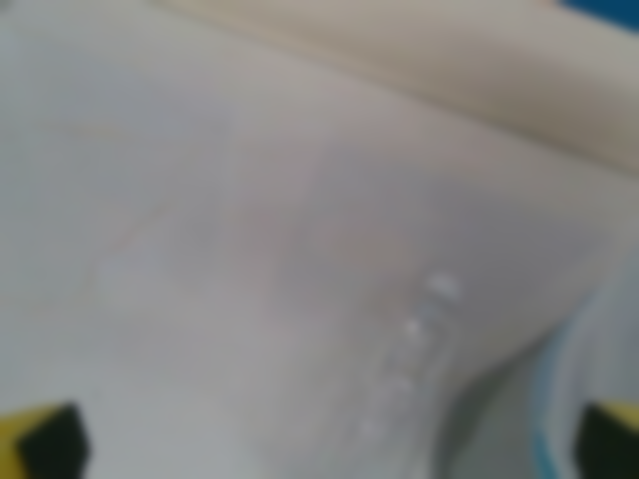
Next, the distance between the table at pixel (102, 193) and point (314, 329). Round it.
19 centimetres
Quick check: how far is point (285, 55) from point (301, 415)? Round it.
35 centimetres
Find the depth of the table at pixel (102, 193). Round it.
38 centimetres
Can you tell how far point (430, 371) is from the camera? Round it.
32 centimetres
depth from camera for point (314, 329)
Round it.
37 centimetres
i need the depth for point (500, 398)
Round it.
30 centimetres
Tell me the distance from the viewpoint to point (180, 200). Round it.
39 centimetres
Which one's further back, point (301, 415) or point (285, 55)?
point (285, 55)
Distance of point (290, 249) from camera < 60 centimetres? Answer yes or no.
yes
